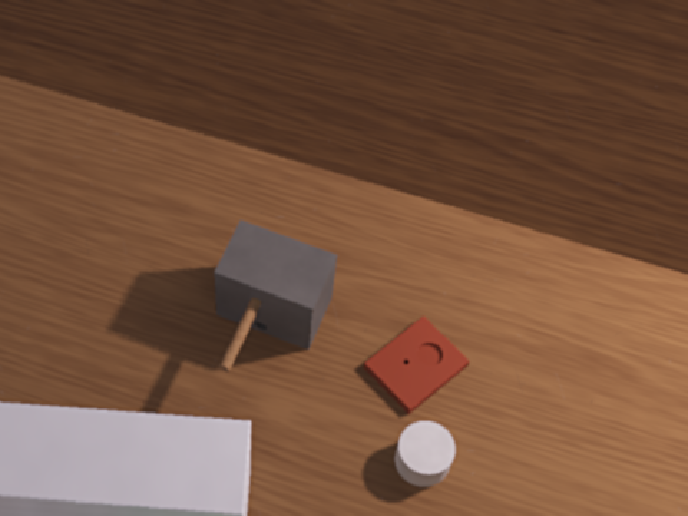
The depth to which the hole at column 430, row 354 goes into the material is 0.4 centimetres.
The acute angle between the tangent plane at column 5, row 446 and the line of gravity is 90°.
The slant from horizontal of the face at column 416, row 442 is 0°.
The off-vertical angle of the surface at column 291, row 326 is 0°.
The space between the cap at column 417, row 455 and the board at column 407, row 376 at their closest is 1.8 centimetres.
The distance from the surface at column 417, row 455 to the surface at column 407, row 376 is 7.6 centimetres.
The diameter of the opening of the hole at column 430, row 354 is 2.1 centimetres.
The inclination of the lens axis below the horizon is 60°.
